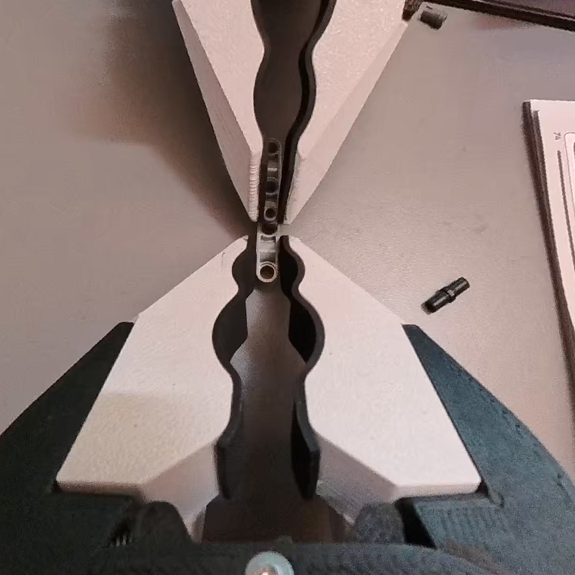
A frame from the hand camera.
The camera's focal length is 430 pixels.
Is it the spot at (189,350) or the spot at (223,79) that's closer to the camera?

The spot at (189,350) is closer to the camera.

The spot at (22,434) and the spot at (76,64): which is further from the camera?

Probably the spot at (76,64).

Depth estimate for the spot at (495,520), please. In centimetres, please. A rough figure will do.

Roughly 6 cm from the viewpoint.

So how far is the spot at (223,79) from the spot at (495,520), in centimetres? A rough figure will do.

About 11 cm apart.

